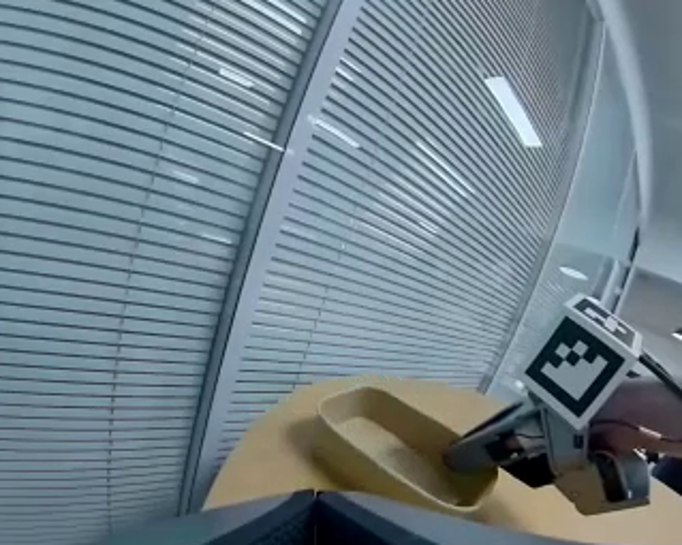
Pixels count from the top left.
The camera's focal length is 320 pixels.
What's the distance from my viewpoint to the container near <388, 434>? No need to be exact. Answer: 31 cm
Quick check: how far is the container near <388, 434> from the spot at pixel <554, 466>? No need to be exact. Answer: 16 cm
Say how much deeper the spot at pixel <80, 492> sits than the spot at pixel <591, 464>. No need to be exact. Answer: 20 cm
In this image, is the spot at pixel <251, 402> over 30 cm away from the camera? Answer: yes
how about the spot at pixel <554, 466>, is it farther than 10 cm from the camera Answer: yes
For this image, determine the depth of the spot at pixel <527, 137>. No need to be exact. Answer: 99 cm
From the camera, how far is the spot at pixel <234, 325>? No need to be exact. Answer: 51 cm
